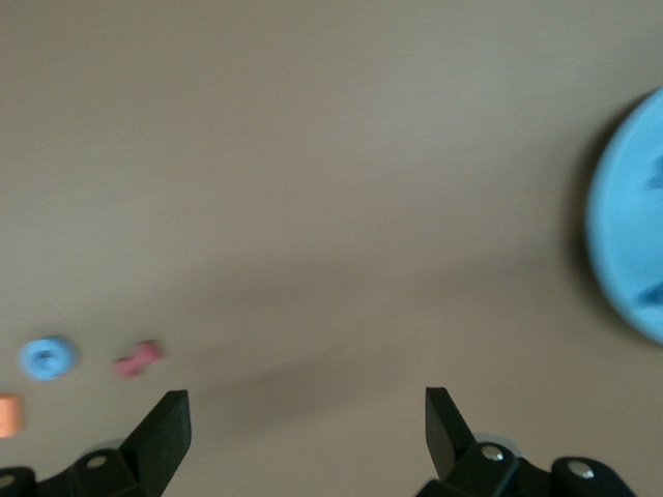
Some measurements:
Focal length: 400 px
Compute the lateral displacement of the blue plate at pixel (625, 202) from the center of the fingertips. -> right: 21.7 centimetres
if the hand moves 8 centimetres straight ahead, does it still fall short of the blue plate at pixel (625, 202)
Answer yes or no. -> yes
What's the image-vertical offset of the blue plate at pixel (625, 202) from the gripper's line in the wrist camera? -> up: 7.9 centimetres
